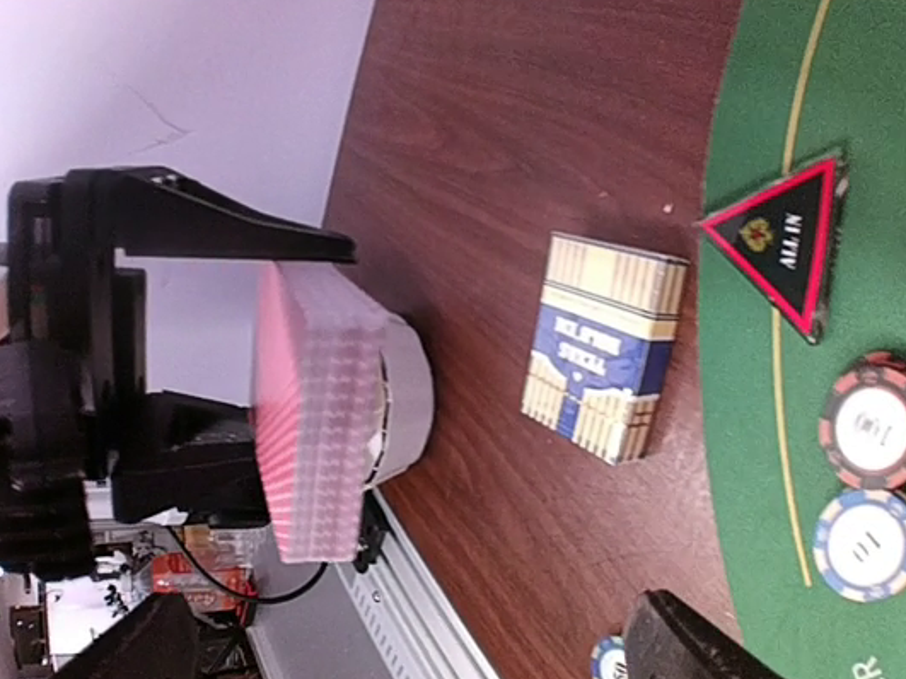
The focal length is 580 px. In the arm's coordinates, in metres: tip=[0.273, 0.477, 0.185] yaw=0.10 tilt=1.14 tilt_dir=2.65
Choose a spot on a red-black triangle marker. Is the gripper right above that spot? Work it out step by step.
Red-black triangle marker: at (777, 234)
Where the gripper would land: (804, 492)
Error right in the picture ≈ 0.000 m
Error up in the picture ≈ 0.092 m
Picture right, in the arm's axes = (cos(yaw), sin(yaw)) = (cos(0.10), sin(0.10)) = (0.995, 0.100)
Picture up, in the arm's axes = (-sin(yaw), cos(yaw)) = (-0.100, 0.995)
Move = error right × picture right + error up × picture up = 0.000 × (0.995, 0.100) + 0.092 × (-0.100, 0.995) = (-0.009, 0.092) m
Target = tip + move = (0.273, 0.477) + (-0.009, 0.092) = (0.264, 0.569) m
Length of the move = √((-0.009)² + 0.092²) = 0.092 m
Lined up (within 0.02 m)? 0.092 ≥ 0.02, so no
